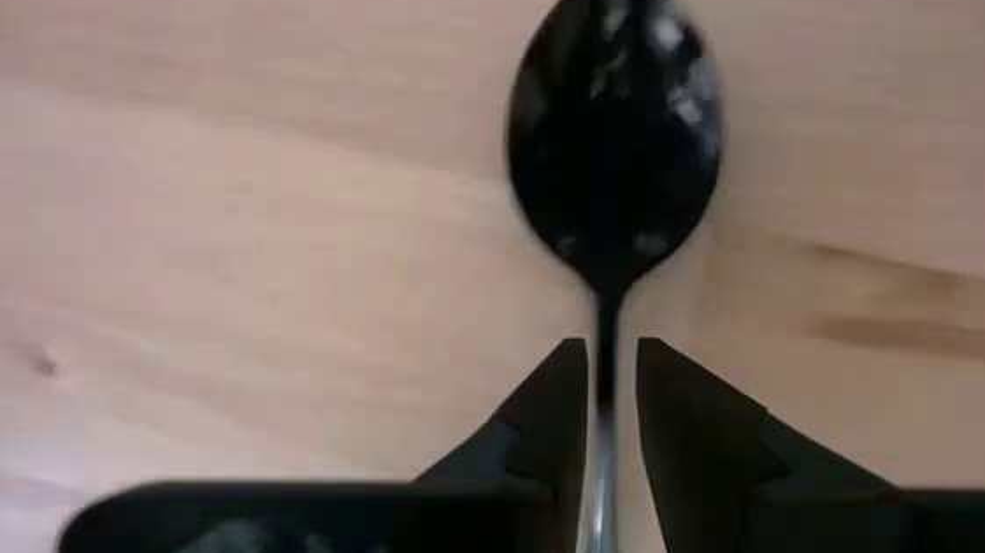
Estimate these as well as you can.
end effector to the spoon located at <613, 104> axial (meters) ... 0.011
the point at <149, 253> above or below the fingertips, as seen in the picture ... above
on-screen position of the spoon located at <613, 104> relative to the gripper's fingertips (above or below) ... above
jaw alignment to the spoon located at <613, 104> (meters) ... left 0.001, up 0.046
